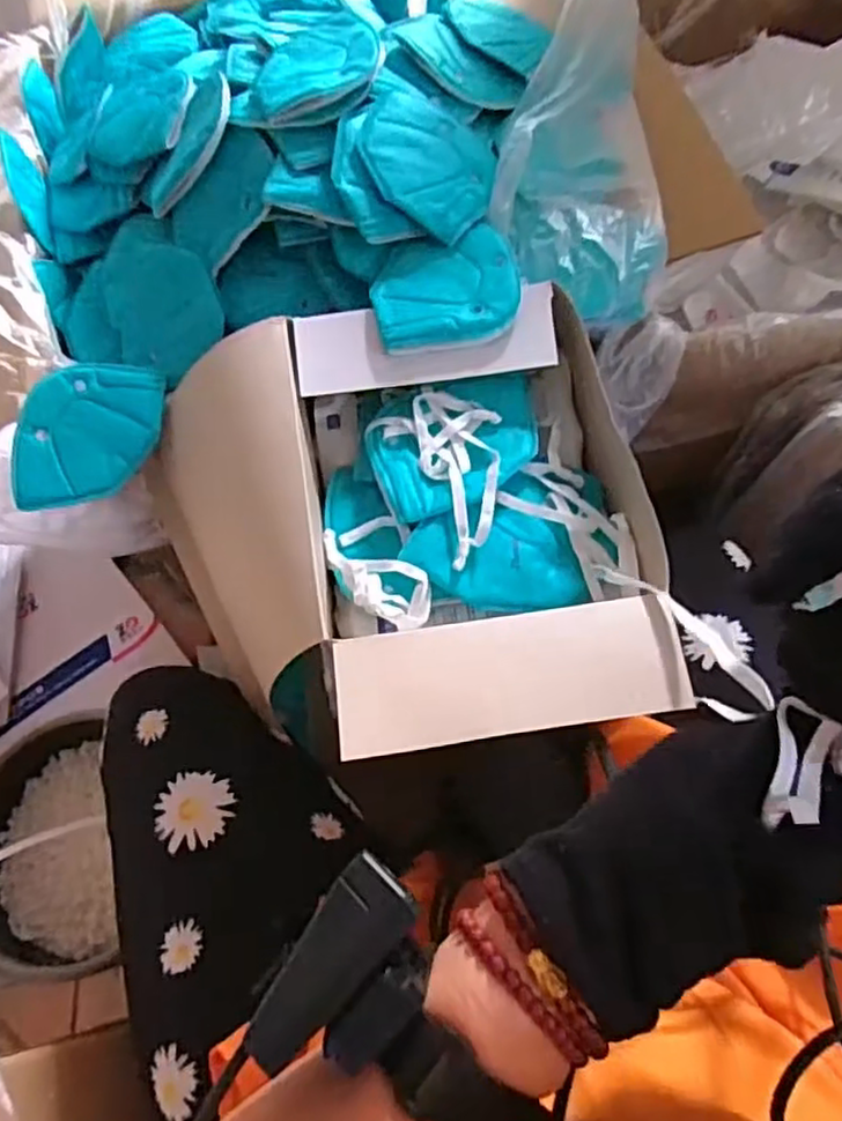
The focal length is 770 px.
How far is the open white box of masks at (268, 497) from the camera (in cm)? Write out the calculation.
Opposite edges: (174, 552), (644, 480)
True size ≈ 31.3 cm
Apparent size = √((644 - 174)² + (552 - 480)²) = 475 px
Depth = focal length × true size / apparent size = 770 × 31.3 / 475 = 50.7 cm
